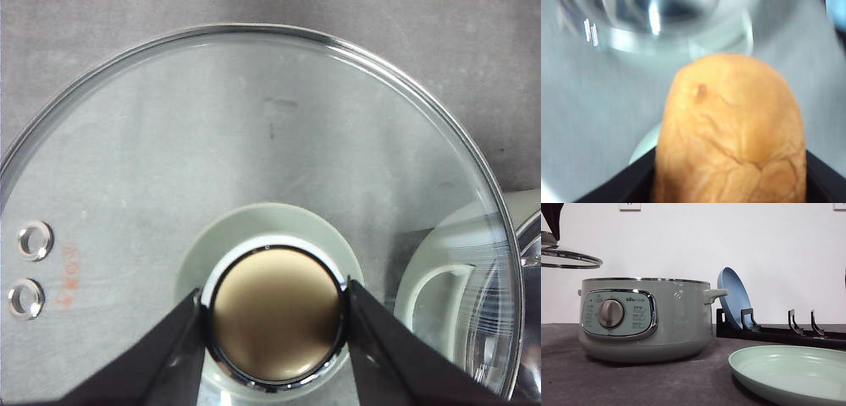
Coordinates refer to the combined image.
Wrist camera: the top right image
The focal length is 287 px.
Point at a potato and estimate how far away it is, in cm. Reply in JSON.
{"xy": [730, 150], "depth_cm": 7.8}
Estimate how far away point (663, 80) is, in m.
0.413
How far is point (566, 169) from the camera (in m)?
0.391
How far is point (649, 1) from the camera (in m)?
0.394
